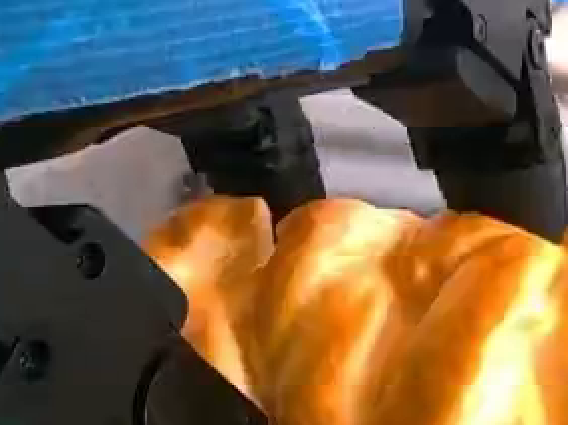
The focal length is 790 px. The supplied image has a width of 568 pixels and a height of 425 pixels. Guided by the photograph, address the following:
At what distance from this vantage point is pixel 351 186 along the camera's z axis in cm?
93.0

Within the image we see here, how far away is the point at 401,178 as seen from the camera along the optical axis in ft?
2.998

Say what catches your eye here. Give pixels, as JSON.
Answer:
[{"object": "bread", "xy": [458, 383]}]

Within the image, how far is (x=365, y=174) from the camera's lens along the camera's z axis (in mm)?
921

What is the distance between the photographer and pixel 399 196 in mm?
923
